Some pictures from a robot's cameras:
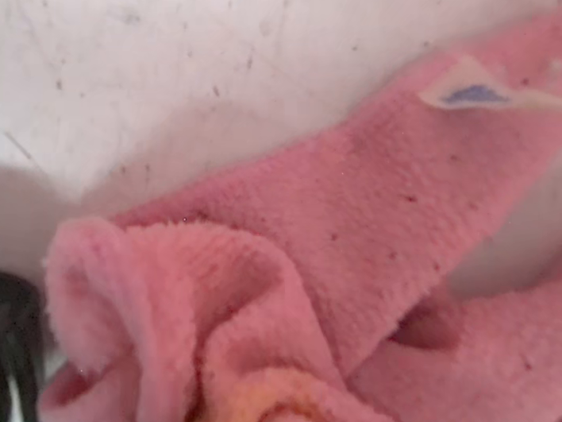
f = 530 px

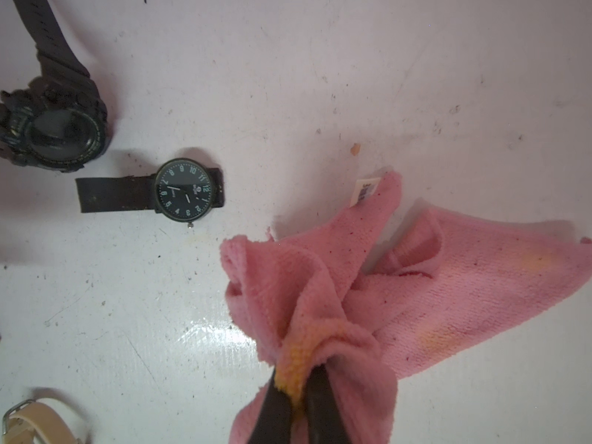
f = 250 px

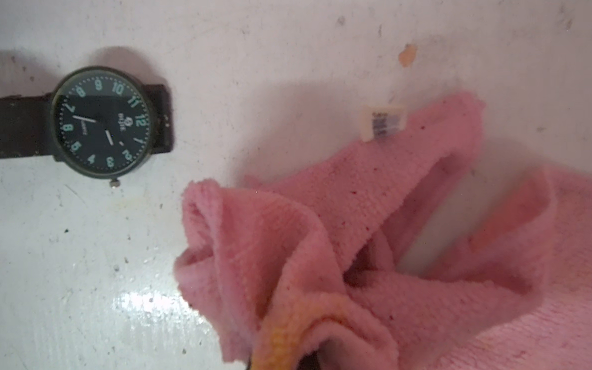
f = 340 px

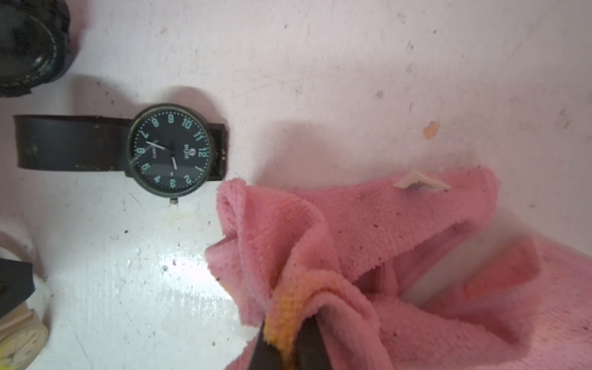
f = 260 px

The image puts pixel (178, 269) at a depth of 0.139 m.
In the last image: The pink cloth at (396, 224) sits 0.109 m from the camera.
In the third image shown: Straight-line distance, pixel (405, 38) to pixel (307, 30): 0.035 m.
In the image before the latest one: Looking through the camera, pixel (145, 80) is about 0.132 m away.
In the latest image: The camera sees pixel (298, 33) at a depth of 0.112 m.
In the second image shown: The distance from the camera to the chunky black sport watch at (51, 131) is 0.155 m.
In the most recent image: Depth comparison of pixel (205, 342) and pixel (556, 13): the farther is pixel (205, 342).
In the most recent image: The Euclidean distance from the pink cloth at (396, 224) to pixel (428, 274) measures 0.032 m.
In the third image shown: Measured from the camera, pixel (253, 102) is 0.128 m away.
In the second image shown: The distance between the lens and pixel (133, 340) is 0.194 m.
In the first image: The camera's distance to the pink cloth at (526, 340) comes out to 0.111 m.
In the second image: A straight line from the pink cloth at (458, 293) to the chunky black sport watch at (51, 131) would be 0.265 m long.
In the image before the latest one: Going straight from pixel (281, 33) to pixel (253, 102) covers 0.026 m.
